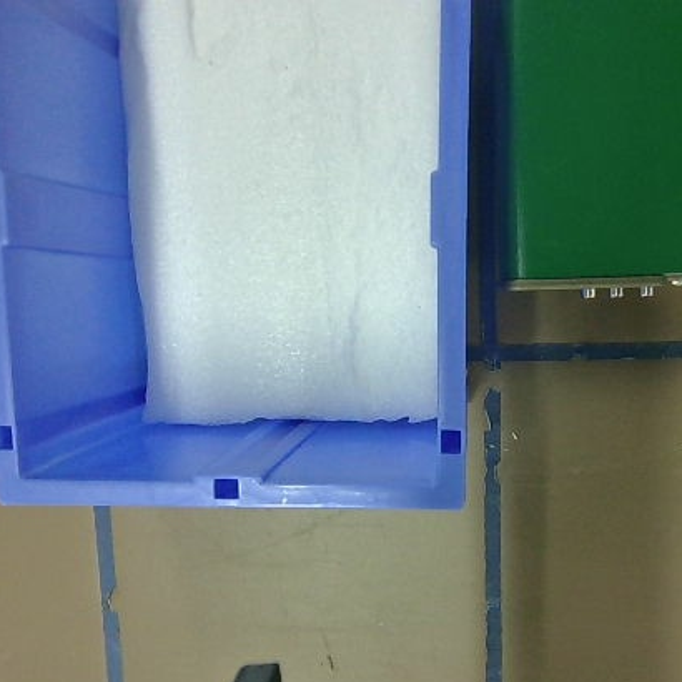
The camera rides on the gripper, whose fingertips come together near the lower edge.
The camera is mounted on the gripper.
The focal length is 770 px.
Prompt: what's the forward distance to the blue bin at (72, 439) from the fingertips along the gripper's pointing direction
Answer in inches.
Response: The approach-axis offset between the TCP and the blue bin at (72, 439) is 8.3 inches.

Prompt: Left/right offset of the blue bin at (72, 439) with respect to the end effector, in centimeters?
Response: Measured sideways from the fingers, the position of the blue bin at (72, 439) is 19.6 centimeters to the left.

